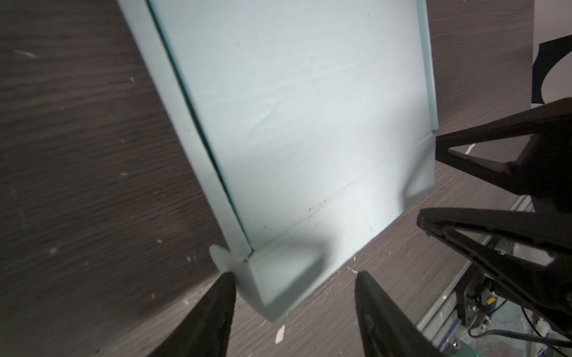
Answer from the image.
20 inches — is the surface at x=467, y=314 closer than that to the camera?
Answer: Yes
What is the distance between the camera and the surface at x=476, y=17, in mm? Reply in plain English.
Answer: The z-distance from the camera to the surface at x=476, y=17 is 248 millimetres.
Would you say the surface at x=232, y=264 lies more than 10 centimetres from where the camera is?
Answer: No
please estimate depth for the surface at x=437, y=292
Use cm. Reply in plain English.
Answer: The surface at x=437, y=292 is at a depth of 25.5 centimetres.
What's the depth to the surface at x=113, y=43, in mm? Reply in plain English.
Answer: From the viewpoint of this photo, the surface at x=113, y=43 is 83 millimetres away.
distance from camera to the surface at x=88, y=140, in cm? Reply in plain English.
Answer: The distance from the camera to the surface at x=88, y=140 is 8.1 centimetres.
